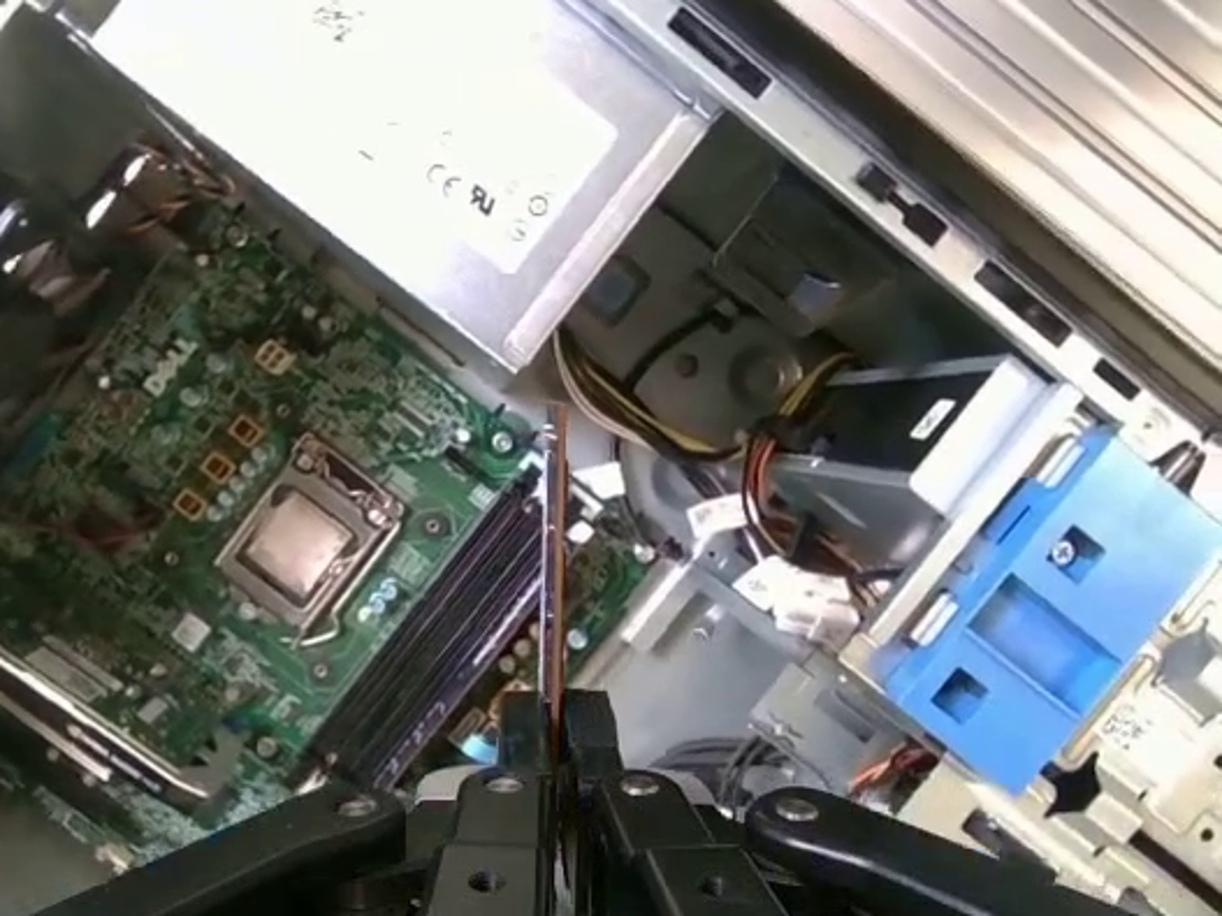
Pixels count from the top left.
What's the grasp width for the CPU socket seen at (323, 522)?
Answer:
4.9 centimetres.
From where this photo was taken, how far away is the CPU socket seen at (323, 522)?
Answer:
36.4 centimetres.
